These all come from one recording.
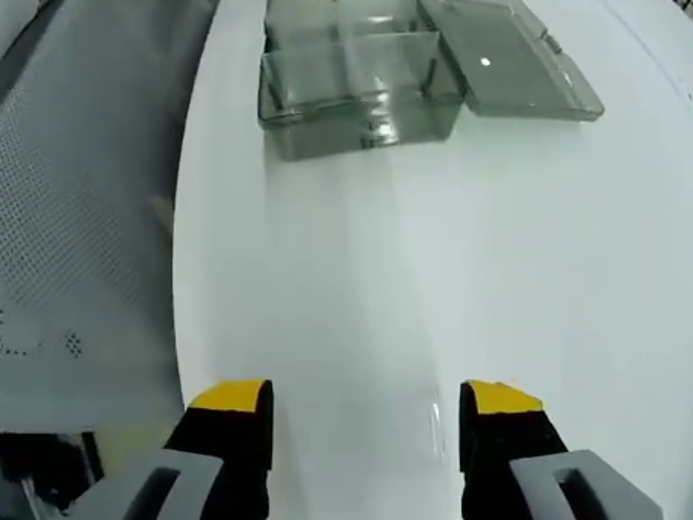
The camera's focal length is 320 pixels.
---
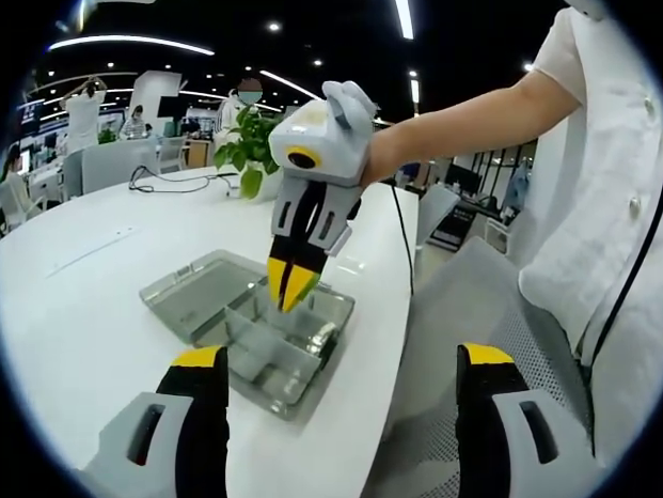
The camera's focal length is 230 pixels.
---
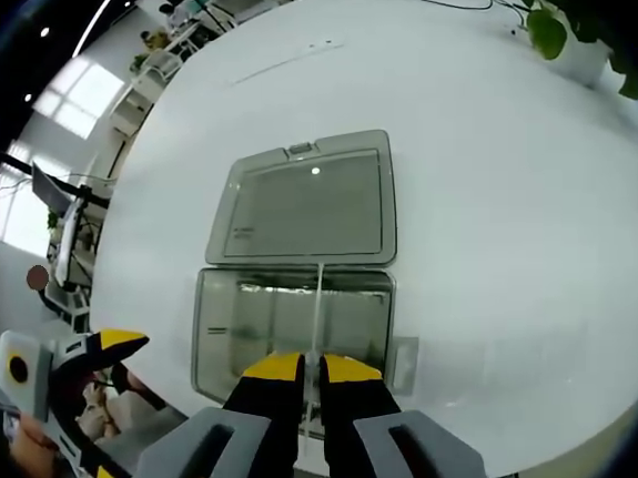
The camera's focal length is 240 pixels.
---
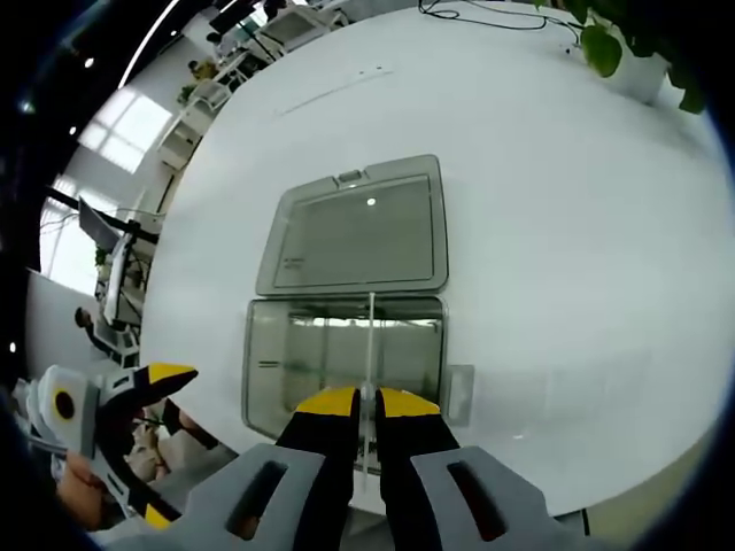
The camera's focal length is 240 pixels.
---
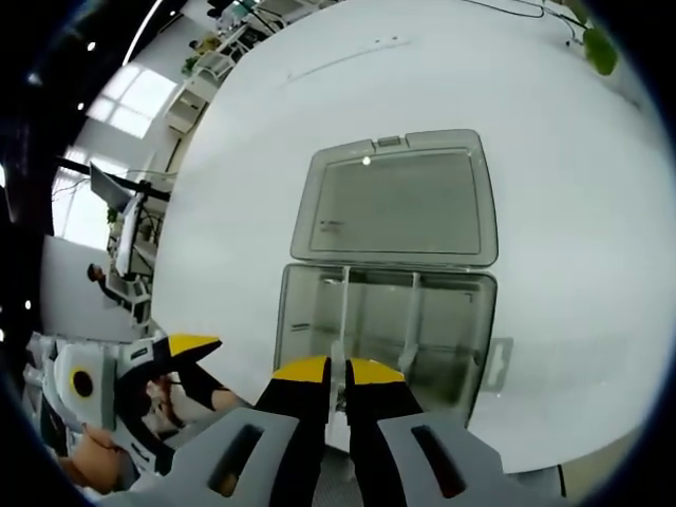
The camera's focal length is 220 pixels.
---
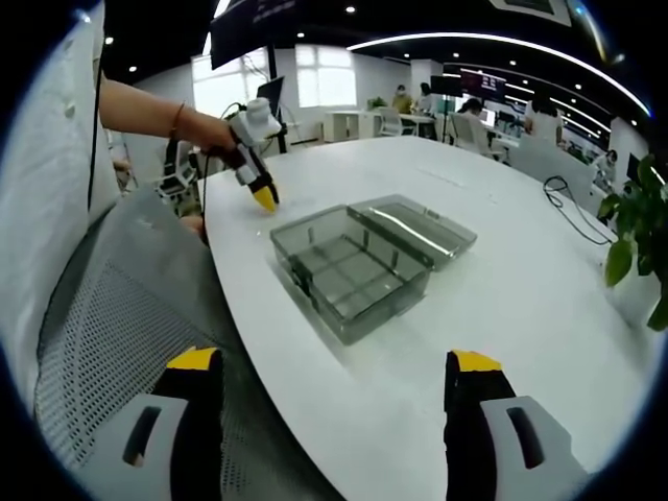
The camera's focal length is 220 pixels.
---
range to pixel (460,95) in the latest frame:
2.321 m
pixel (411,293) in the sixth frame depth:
0.208 m
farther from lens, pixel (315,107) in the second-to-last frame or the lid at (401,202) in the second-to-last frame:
Pixel (315,107) in the second-to-last frame
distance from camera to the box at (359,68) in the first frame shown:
0.182 m
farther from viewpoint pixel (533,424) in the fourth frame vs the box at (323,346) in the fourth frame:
The box at (323,346) in the fourth frame
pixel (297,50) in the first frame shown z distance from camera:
0.161 m
